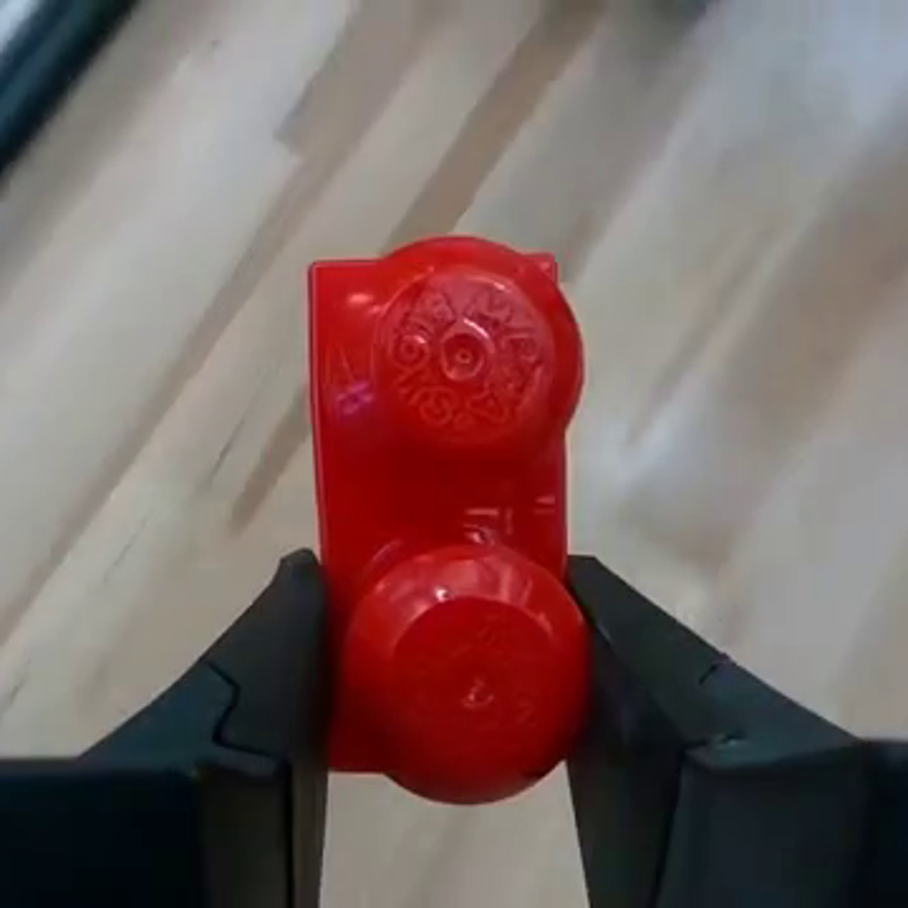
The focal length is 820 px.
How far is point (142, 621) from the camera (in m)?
0.260
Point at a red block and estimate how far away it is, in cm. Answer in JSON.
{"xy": [447, 515], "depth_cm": 9.4}
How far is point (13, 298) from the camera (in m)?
0.277
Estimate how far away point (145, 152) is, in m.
0.283
